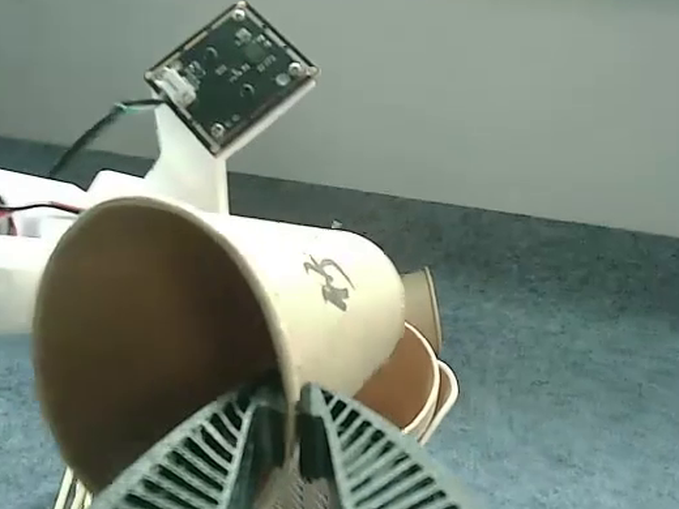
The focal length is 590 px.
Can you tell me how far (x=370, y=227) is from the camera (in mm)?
577

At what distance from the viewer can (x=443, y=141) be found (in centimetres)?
54.5

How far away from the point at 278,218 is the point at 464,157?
189mm

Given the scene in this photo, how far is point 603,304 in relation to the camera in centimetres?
49.9

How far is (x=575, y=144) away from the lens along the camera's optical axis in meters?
0.514

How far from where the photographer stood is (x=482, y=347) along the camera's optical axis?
0.473 meters

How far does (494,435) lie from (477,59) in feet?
0.964

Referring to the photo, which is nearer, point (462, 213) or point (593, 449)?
point (593, 449)

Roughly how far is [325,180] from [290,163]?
40 mm

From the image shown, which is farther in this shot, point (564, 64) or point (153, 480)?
point (564, 64)

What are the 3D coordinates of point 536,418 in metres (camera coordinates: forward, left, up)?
(0.428, -0.143, -0.120)

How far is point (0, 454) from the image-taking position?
42.3 cm

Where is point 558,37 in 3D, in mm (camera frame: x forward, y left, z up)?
(454, -165, 164)

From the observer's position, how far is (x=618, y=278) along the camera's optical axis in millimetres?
518

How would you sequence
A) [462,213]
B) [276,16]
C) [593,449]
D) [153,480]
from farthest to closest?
1. [462,213]
2. [276,16]
3. [593,449]
4. [153,480]

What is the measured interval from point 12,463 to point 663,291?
53.2cm

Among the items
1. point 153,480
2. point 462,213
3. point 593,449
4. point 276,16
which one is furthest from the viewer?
point 462,213

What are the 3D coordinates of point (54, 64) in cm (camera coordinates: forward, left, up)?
(58.8, 28.1, 18.7)

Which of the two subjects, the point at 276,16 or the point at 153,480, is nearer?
the point at 153,480

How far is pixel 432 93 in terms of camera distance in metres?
0.512

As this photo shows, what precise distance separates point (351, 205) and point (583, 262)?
0.224 meters

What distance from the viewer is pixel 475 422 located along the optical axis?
16.82 inches

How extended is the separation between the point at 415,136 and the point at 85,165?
0.369m
